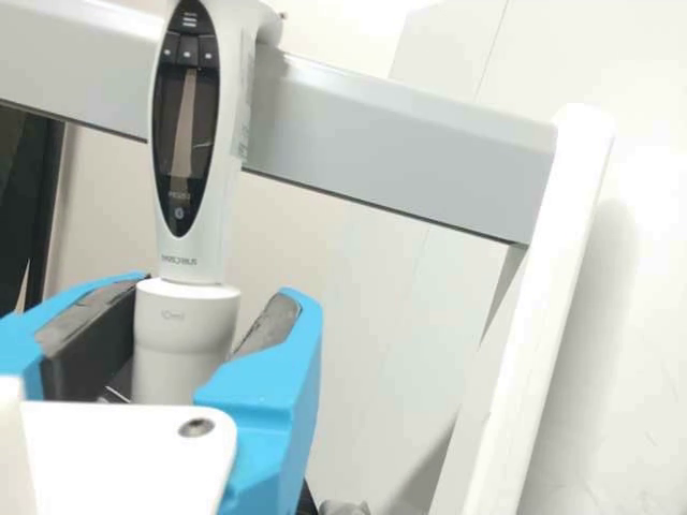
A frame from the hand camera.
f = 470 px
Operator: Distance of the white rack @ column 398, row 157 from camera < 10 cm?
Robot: No
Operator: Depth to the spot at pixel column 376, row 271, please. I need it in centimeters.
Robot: 39.6
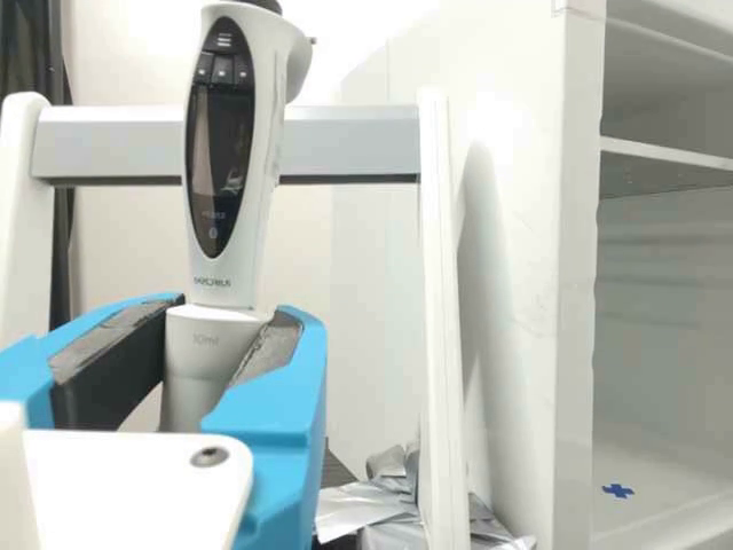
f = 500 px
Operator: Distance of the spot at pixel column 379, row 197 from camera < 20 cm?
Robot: No
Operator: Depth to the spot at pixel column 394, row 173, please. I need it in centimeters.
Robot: 32.5
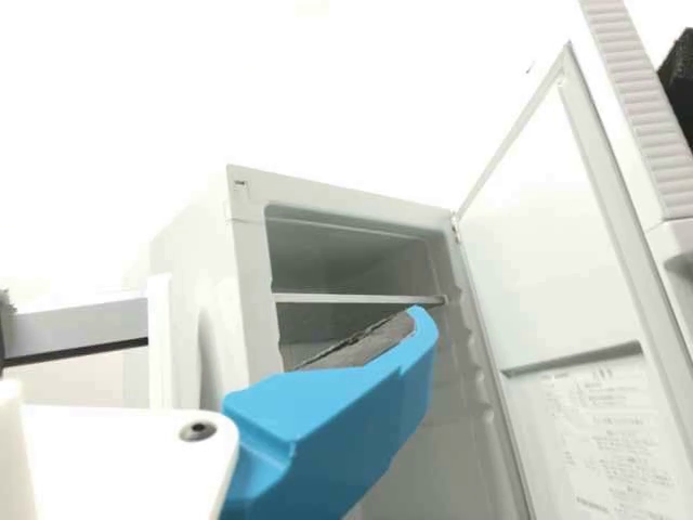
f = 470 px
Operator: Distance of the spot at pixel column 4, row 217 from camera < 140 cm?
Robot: Yes
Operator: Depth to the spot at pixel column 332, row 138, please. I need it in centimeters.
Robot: 95.9
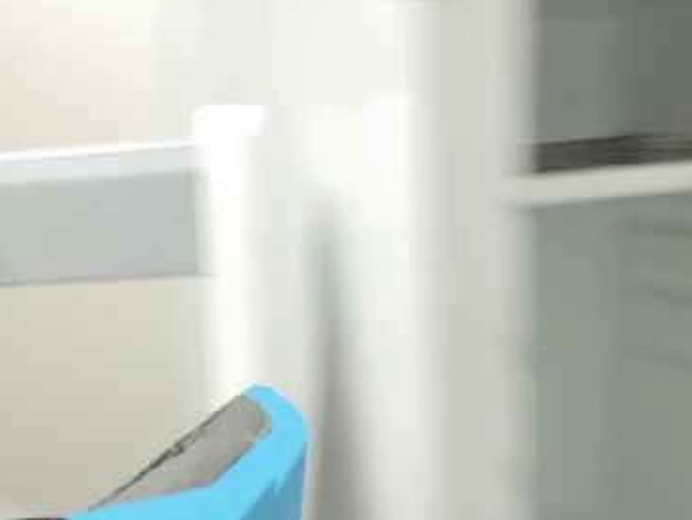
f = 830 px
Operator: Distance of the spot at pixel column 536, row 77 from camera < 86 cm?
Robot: Yes
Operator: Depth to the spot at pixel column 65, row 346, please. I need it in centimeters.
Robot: 115.2
